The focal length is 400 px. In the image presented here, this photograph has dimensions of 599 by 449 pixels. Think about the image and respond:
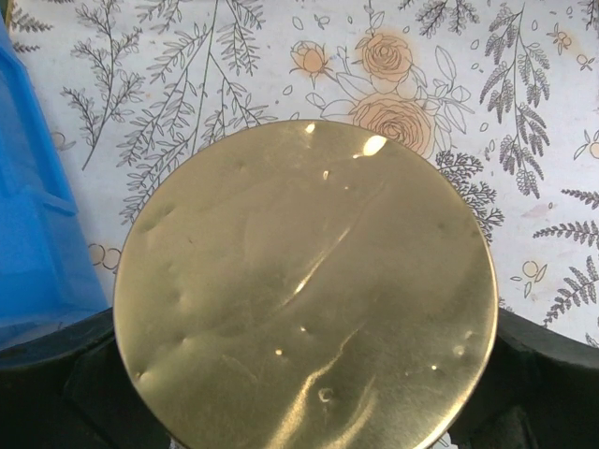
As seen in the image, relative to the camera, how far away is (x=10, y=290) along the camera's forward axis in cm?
11.0

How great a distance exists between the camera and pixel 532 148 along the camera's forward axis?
19.3 centimetres

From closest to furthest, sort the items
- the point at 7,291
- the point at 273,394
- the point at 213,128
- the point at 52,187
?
the point at 273,394, the point at 7,291, the point at 52,187, the point at 213,128

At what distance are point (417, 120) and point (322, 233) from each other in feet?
0.429

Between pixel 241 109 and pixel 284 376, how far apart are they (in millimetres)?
149

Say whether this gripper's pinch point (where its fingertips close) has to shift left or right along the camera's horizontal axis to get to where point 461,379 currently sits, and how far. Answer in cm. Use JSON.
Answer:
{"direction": "right", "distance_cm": 2.6}

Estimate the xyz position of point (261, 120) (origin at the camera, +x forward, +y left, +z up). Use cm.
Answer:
(19.5, 1.8, 5.0)

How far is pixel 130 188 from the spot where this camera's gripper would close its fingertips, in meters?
0.096

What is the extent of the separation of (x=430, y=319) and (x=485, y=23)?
0.196m

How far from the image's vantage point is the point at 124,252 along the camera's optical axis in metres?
0.088

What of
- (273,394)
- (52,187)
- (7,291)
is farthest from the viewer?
(52,187)

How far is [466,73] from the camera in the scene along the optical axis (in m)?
0.203

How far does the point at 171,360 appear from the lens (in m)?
0.078

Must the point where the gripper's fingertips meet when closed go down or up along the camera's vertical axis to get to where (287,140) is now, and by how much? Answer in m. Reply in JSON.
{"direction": "up", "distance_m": 0.041}

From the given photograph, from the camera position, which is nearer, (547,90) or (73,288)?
(73,288)

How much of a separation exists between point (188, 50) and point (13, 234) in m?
0.125

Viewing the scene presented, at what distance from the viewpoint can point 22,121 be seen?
0.156 m

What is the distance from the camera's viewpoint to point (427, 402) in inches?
2.87

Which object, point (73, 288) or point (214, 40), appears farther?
point (214, 40)

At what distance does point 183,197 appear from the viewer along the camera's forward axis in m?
0.094

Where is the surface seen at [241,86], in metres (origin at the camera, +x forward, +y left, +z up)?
(0.199, 0.028, 0.068)

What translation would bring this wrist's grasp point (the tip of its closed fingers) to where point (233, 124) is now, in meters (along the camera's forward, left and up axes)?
(0.045, 0.036, 0.068)

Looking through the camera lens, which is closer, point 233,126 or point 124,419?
point 124,419

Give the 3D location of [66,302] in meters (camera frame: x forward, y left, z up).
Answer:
(0.122, 0.069, -0.023)

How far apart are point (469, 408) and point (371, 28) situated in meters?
0.185

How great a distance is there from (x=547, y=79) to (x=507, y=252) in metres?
0.098

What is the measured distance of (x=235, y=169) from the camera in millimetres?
98
